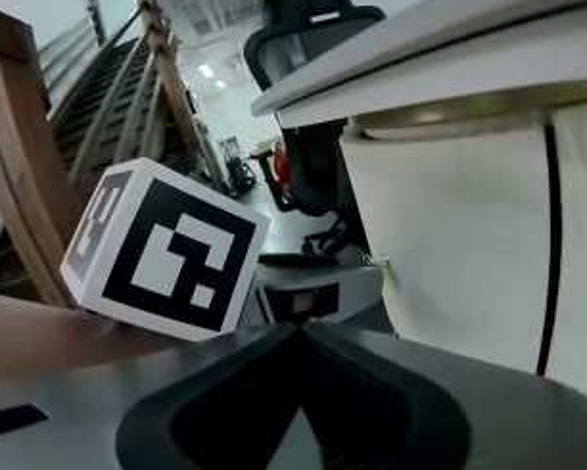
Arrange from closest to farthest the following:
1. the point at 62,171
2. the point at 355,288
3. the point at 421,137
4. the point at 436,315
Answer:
the point at 421,137
the point at 355,288
the point at 436,315
the point at 62,171

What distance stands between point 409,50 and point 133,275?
125 mm

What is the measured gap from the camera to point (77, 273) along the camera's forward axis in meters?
0.111

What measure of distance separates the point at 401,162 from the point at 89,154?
3.783 feet

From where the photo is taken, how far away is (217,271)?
0.128 metres

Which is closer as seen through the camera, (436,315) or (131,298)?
(131,298)

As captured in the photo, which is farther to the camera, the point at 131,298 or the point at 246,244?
the point at 246,244

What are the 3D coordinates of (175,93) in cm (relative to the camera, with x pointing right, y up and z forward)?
(-109.6, 124.6, 232.2)

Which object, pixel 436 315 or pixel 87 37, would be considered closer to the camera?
pixel 436 315

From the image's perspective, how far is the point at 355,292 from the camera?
0.648ft

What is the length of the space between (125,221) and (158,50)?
284.0 centimetres

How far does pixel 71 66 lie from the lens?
280.2 centimetres

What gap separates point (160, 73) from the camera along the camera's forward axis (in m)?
2.233

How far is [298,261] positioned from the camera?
202 mm

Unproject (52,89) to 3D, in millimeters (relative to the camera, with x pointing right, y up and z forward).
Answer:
(-2705, 1458, 2422)

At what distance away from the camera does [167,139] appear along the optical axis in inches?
95.36

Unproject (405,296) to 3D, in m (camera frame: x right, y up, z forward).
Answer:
(0.100, -0.058, 0.253)

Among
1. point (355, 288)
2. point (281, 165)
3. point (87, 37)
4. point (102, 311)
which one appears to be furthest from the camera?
point (87, 37)

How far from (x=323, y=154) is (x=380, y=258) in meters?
0.751

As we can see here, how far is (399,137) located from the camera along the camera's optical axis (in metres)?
0.180

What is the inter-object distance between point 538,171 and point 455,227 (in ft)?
0.213

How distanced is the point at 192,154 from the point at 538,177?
2298 mm

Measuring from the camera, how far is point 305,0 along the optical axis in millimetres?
706
